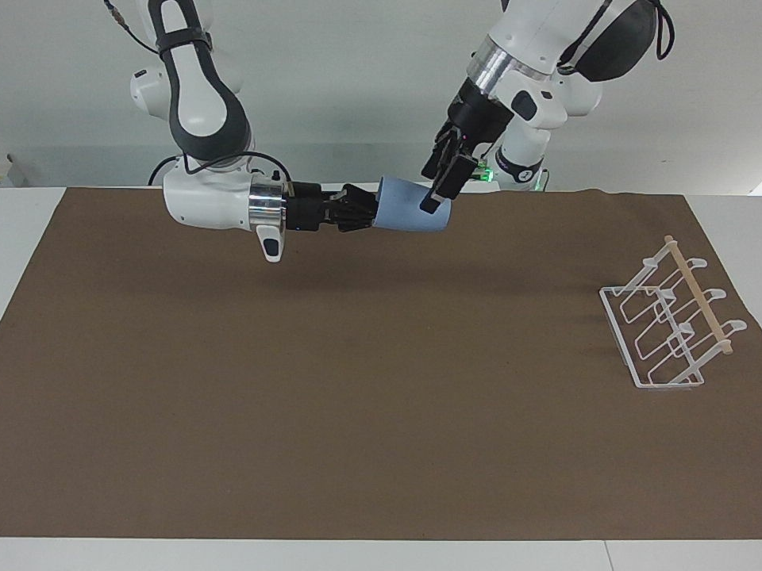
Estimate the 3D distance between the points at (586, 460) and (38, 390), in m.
1.010
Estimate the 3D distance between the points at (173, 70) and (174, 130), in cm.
7.9
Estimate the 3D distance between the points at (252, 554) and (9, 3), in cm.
165.5
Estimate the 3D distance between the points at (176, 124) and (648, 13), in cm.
57.5
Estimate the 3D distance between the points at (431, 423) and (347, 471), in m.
0.177
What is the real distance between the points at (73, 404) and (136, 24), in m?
0.713
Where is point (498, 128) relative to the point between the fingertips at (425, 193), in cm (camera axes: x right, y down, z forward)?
7.4, -5.8, -11.0
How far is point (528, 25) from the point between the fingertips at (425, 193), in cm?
24.9
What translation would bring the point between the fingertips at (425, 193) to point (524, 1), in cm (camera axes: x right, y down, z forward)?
7.4, -16.1, -19.8
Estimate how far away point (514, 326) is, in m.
1.021
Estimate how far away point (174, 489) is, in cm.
82.2
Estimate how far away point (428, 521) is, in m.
0.798
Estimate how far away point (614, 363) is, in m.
0.969
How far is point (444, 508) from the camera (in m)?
0.809
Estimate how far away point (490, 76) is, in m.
0.553
